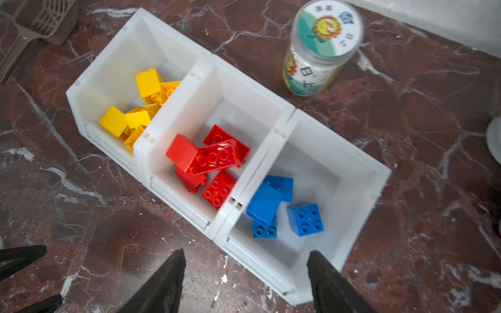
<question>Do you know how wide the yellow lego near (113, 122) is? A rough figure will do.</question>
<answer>Approx. 4 cm.</answer>
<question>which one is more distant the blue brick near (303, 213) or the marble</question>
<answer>The marble.</answer>
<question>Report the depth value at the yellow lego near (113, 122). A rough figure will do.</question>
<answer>Approx. 25 cm.</answer>
